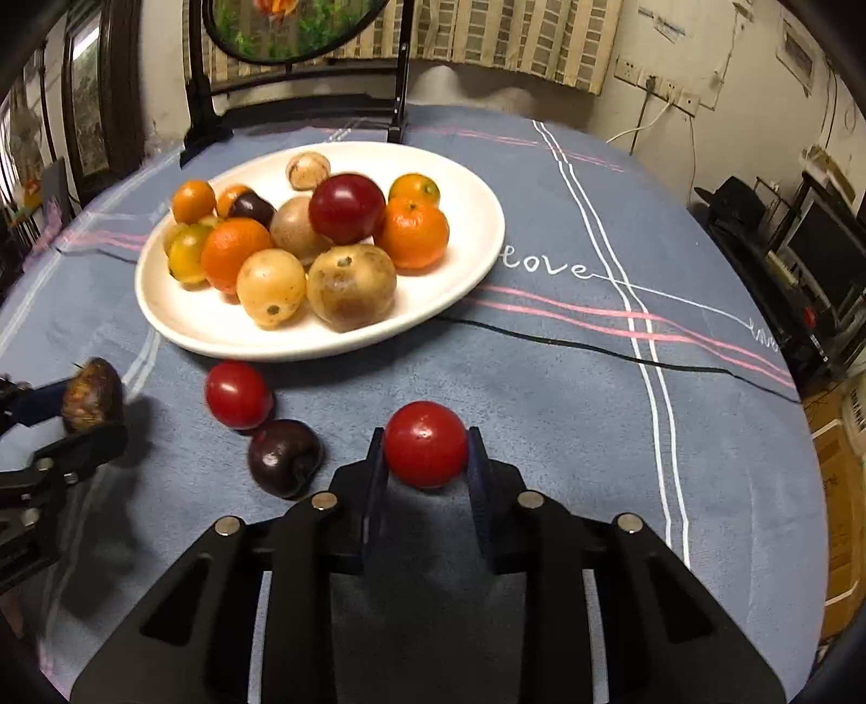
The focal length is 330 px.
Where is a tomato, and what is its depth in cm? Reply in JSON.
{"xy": [425, 443], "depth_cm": 10.5}
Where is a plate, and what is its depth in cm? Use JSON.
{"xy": [458, 255], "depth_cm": 20.0}
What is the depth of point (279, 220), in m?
0.168
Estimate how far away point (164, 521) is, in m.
0.100
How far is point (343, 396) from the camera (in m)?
0.150
